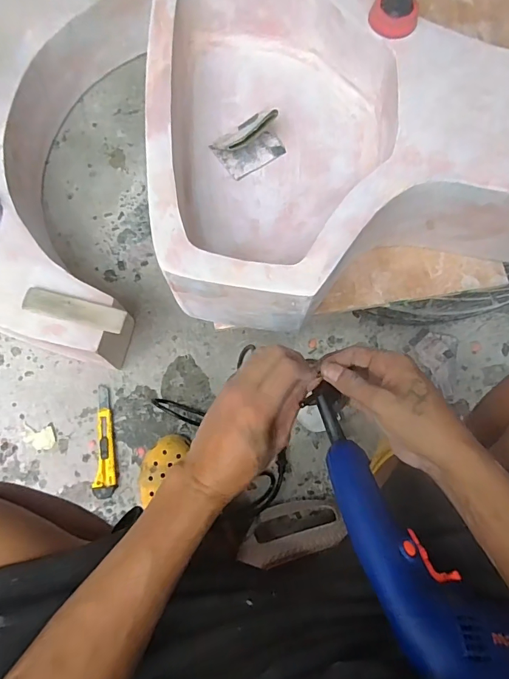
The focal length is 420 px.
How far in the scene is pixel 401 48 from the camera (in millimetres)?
421

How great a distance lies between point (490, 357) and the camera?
76.1 centimetres

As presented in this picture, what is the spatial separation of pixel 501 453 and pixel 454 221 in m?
0.241

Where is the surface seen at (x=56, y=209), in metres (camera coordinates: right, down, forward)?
(-0.387, -0.254, 0.828)

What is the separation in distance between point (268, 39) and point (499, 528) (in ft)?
1.859

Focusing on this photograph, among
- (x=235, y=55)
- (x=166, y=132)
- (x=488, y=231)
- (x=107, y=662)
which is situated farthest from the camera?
(x=235, y=55)

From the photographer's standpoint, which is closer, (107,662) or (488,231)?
(107,662)

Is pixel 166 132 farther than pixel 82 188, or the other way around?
pixel 82 188

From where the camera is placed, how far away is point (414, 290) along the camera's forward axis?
50.6 cm

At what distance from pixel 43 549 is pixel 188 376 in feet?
1.393

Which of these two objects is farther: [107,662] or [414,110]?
[414,110]

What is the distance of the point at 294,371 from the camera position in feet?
1.139

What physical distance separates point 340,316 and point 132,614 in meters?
0.586

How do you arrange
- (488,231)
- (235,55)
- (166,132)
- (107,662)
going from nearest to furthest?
(107,662), (166,132), (488,231), (235,55)

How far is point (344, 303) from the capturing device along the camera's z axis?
50.5 cm

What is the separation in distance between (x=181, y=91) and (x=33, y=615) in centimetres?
53.7

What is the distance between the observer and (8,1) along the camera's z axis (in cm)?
76.9

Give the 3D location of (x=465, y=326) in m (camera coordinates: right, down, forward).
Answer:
(0.386, -0.024, 0.777)

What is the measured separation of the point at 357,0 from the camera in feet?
1.441

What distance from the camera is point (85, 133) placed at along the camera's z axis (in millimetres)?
874

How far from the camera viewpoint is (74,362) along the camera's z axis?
76.3 centimetres

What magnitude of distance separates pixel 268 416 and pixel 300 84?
1.339 feet

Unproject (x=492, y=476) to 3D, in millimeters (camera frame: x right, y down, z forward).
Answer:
(178, 102, 317)
